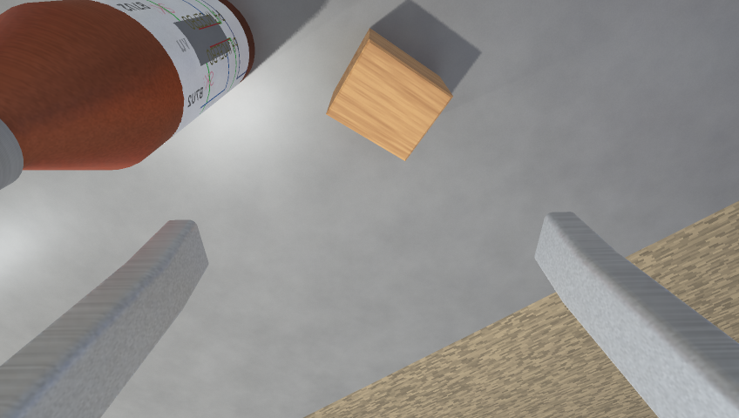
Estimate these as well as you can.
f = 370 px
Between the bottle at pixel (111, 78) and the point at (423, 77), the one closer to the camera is the bottle at pixel (111, 78).
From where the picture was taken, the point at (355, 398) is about 207.8 cm away.
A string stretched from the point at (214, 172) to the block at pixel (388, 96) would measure 17.4 cm.
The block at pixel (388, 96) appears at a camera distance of 22.8 cm.
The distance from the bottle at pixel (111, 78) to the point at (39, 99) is 2.3 cm.
